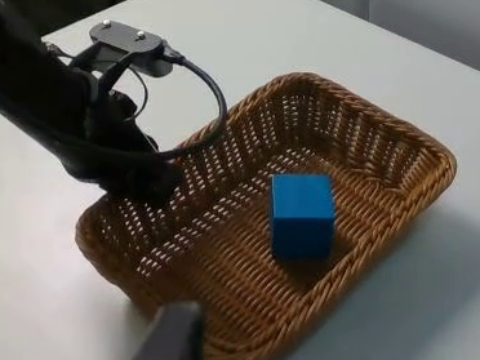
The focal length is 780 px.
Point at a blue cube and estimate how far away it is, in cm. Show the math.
Location: (302, 216)
Edge pixels: (302, 173), (302, 260)
Size in the image = 260 - 173 = 87 px
True size ≈ 7.3 cm
Depth = focal length · true size / size in the image = 780 · 7.3 / 87 = 65.4 cm
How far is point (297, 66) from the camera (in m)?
0.93
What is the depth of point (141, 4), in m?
1.07
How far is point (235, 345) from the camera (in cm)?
54.4
